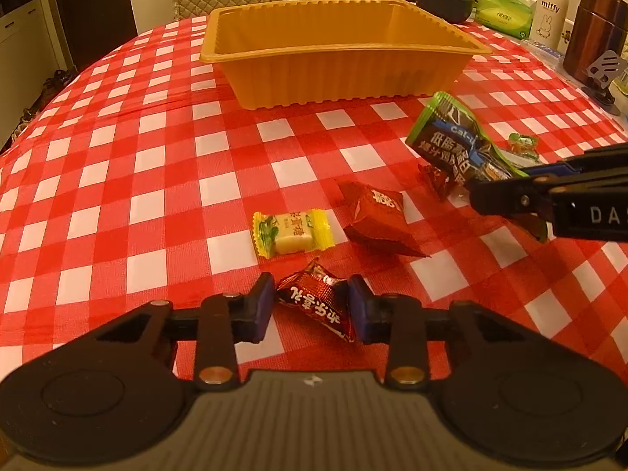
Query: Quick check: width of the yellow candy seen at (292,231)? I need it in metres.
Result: Around 0.024 m
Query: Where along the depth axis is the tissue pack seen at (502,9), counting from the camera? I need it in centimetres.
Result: Around 55.2 cm
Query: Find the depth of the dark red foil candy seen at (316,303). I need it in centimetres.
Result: Around 14.1 cm
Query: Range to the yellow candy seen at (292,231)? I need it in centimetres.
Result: Around 18.5 cm
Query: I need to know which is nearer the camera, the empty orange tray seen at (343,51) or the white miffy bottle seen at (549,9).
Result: The empty orange tray
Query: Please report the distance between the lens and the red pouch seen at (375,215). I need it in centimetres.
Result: Around 17.1 cm
